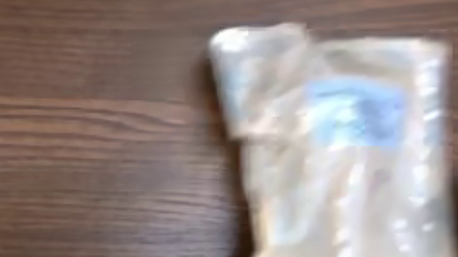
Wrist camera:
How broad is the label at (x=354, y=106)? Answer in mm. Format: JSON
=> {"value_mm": 36}
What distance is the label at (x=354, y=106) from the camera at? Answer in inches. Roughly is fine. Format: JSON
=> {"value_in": 13}
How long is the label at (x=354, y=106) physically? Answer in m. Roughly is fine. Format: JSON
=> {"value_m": 0.05}
